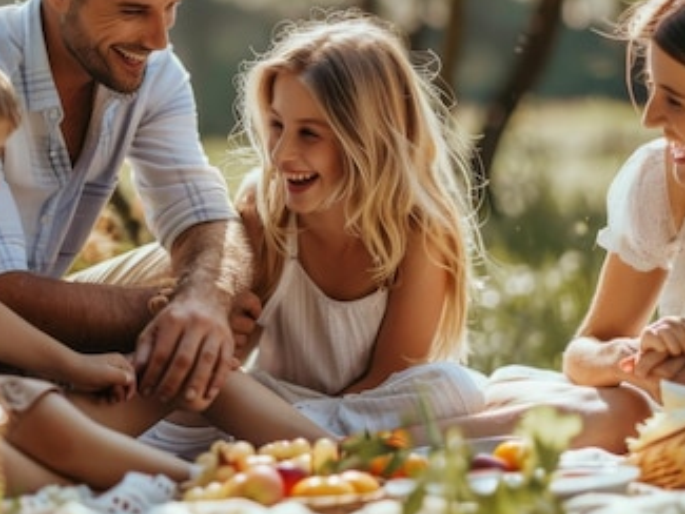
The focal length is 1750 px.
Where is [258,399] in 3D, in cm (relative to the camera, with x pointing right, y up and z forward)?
(-21, -36, 445)

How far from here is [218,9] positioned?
129ft

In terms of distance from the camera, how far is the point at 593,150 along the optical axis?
19.7 metres

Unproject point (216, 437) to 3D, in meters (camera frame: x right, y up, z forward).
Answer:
(-0.34, -0.49, 4.72)

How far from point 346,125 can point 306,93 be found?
0.14 metres

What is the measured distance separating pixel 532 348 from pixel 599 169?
9.88 m

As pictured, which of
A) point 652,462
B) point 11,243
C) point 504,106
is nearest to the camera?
point 652,462

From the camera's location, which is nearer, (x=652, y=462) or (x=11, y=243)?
(x=652, y=462)

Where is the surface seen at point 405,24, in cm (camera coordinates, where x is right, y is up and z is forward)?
(89, 326, 2451)

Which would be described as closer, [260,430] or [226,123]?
[260,430]

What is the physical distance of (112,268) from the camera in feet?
17.3

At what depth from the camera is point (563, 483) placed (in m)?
3.64

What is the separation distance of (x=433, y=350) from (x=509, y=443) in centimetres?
91

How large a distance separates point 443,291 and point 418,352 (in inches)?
7.5

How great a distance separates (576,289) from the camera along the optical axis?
644 centimetres

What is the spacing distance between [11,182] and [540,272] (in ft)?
9.49

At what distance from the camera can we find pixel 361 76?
484 cm

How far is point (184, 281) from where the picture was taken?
462 centimetres

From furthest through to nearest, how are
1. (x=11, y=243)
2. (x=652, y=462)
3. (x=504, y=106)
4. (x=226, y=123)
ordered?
(x=226, y=123) > (x=504, y=106) > (x=11, y=243) > (x=652, y=462)

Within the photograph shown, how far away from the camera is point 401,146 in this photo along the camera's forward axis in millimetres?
4895

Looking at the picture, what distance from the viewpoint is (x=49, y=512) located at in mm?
3313

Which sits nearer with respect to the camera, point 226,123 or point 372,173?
point 372,173

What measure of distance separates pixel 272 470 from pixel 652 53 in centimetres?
150
